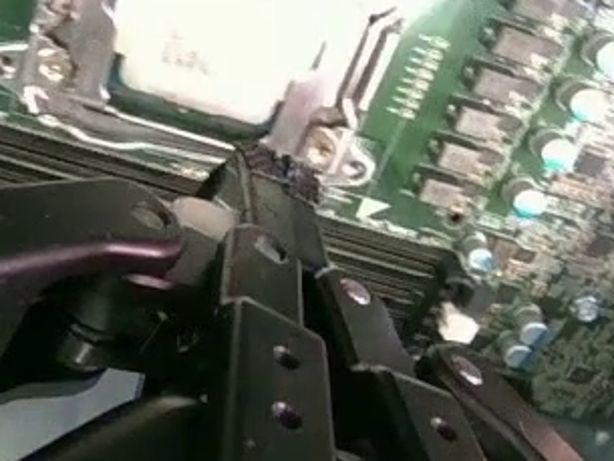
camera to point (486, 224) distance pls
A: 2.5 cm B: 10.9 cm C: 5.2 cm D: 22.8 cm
D: 22.8 cm
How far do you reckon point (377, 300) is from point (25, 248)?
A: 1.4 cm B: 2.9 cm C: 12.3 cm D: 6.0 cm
D: 6.0 cm
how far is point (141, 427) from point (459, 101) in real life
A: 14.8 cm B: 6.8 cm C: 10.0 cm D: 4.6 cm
A: 14.8 cm
